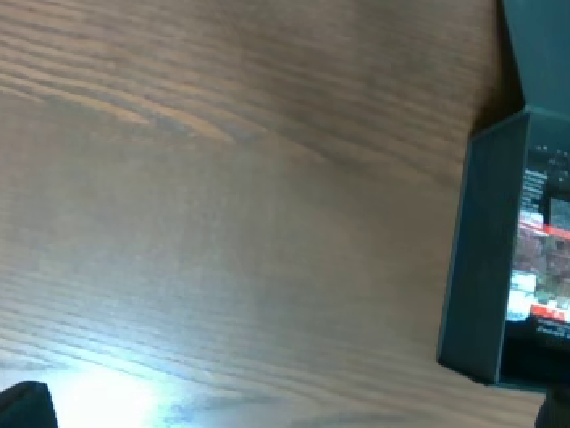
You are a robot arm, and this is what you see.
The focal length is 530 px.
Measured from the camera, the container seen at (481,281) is 0.365 metres away.
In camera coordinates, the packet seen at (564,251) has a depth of 0.406 metres.
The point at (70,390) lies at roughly 0.368 metres from the camera.
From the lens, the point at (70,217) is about 0.379 metres away.
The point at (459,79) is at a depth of 0.428 metres.
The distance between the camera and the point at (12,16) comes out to 0.387 metres.
